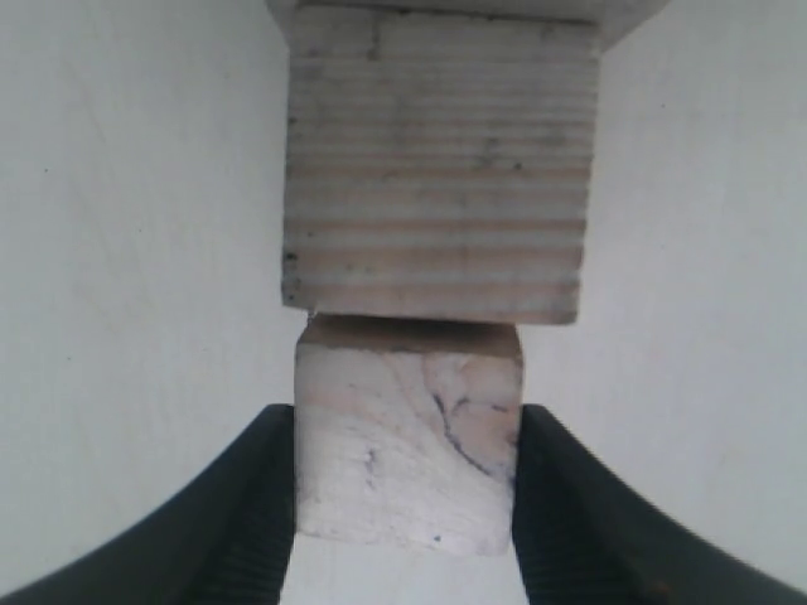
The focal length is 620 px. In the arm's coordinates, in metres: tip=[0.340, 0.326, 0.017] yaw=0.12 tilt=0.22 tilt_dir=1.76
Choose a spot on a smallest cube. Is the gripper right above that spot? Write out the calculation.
Smallest cube: pixel (407, 454)
Going straight down, the gripper lands at: (398, 443)
Gap right in the picture ~ 0.001 m
Gap up in the picture ~ 0.009 m
Picture right, in the arm's axes = (cos(yaw), sin(yaw)) = (cos(0.12), sin(0.12)) = (0.993, 0.120)
Picture up, in the arm's axes = (-sin(yaw), cos(yaw)) = (-0.120, 0.993)
Move = gap right * picture right + gap up * picture up = 0.001 * (0.993, 0.120) + 0.009 * (-0.120, 0.993) = (0.000, 0.009) m
Target = tip + move = (0.340, 0.326) + (0.000, 0.009) = (0.340, 0.335) m
Length of the move = sqrt(0.000**2 + 0.009**2) = 0.009 m
Lined up (within 0.02 m)? 0.009 < 0.02, so yes
